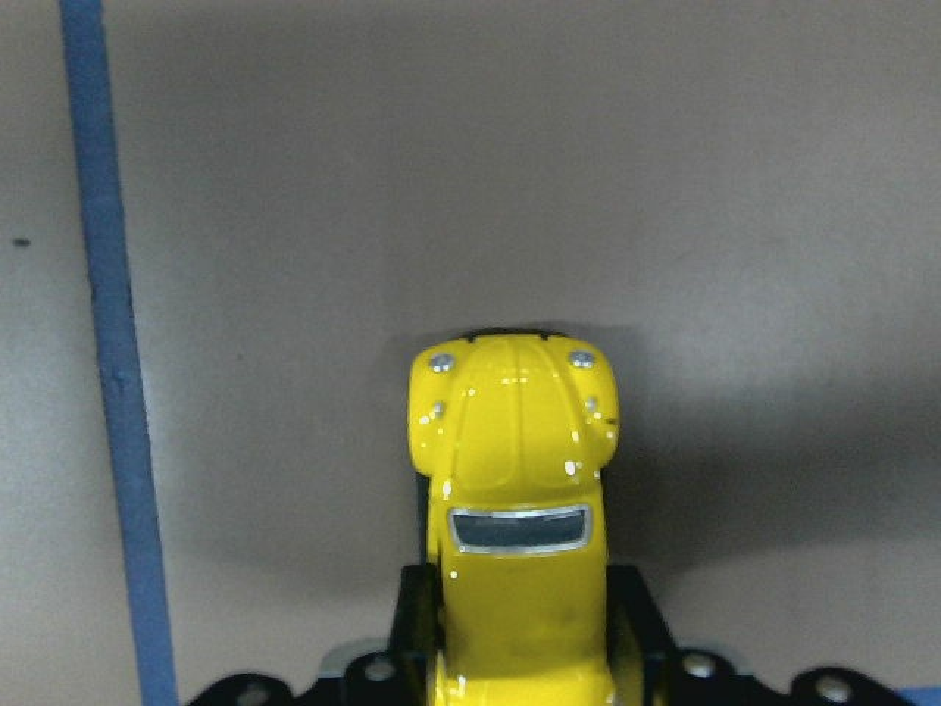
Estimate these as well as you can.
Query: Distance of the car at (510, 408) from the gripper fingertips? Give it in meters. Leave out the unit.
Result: 0.05
